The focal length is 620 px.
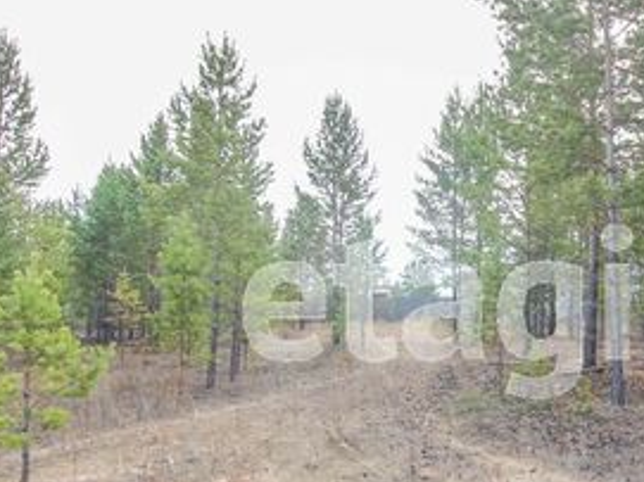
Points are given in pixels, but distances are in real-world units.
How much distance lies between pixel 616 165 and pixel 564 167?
4.04 ft

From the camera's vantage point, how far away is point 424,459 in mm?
10266

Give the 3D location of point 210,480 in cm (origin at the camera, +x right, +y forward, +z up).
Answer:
(-159, 952, -365)

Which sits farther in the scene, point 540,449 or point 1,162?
point 1,162

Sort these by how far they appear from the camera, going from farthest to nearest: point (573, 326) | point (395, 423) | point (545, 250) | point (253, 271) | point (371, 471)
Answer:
point (573, 326)
point (253, 271)
point (545, 250)
point (395, 423)
point (371, 471)

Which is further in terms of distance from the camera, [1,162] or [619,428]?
[1,162]

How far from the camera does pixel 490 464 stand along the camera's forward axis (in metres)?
9.62

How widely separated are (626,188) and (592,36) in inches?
192

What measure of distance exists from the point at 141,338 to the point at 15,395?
28.3 meters

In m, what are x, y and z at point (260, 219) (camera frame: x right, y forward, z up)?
(-2.03, 23.83, 0.69)

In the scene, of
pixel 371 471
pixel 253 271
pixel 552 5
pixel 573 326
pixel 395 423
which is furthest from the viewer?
pixel 573 326

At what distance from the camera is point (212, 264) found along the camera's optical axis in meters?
22.4

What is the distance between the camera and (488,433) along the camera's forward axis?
39.0 ft

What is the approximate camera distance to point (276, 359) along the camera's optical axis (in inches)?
1161

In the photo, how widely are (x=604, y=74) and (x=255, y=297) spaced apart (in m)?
15.2

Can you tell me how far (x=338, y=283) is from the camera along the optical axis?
115 ft

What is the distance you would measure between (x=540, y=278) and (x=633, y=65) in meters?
8.31

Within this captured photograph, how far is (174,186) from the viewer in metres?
24.1

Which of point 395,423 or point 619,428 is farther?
point 395,423

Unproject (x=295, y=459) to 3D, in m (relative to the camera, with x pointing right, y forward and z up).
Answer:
(-0.37, 10.57, -3.77)

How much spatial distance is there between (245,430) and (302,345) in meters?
18.4

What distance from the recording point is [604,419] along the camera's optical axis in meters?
12.0

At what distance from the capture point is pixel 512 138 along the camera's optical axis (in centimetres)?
1549
